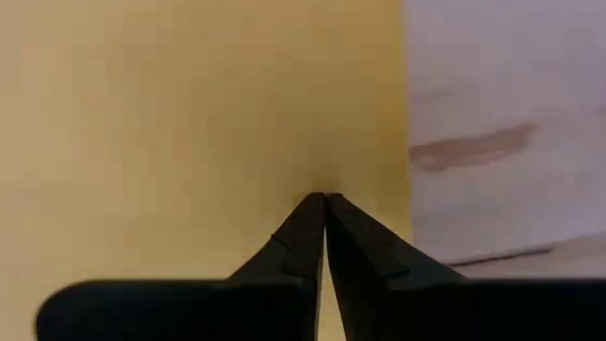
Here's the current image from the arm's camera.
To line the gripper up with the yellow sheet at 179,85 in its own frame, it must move 0.040m up.
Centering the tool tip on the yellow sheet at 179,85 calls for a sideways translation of 0.043m to the left.
